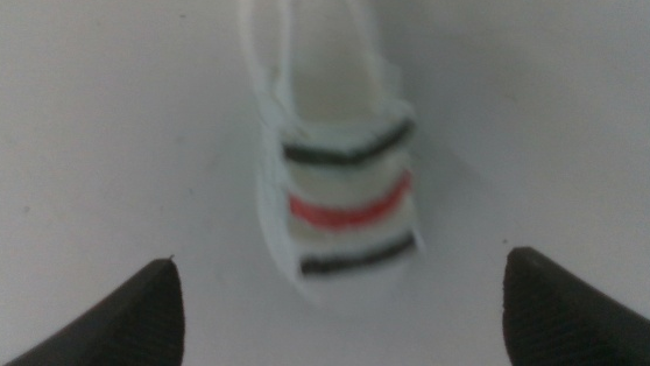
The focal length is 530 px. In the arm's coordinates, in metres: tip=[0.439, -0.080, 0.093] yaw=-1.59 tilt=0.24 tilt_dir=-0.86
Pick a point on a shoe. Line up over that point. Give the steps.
Shoe: at (333, 145)
Where the gripper would land: (312, 207)
Offset right in the image ≈ 0.009 m
Offset up in the image ≈ 0.020 m
Image right, in the arm's axes = (cos(yaw), sin(yaw)) = (cos(-1.59), sin(-1.59)) = (-0.019, -1.000)
Image up, in the arm's axes = (-sin(yaw), cos(yaw)) = (1.000, -0.019)
Move = offset right * image right + offset up * image up = 0.009 * (-0.019, -1.000) + 0.020 * (1.000, -0.019) = (0.020, -0.009) m
New position = tip + move = (0.439, -0.080) + (0.020, -0.009) = (0.459, -0.089) m
Distance to move = sqrt(0.020^2 + (-0.009)^2) = 0.022 m
Lined up before moving (within 0.02 m)? 0.022 >= 0.02, so no
